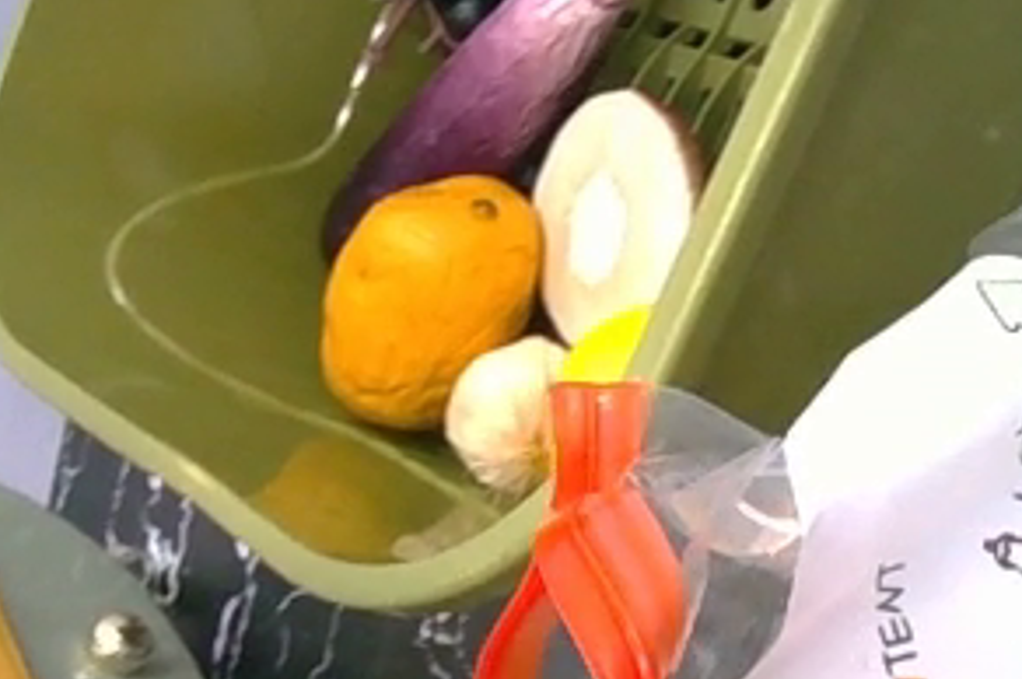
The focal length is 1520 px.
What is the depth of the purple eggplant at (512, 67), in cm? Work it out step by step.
True size ≈ 3.5 cm
Edge pixels: (474, 32), (562, 112)
Size in the image = √((562 − 474)² + (112 − 32)²) = 119 px
Distance from the camera = focal length × true size ÷ size in the image = 1520 × 3.5 ÷ 119 = 44.7 cm
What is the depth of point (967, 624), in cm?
16.4
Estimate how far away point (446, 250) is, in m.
0.439
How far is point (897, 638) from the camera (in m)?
0.160
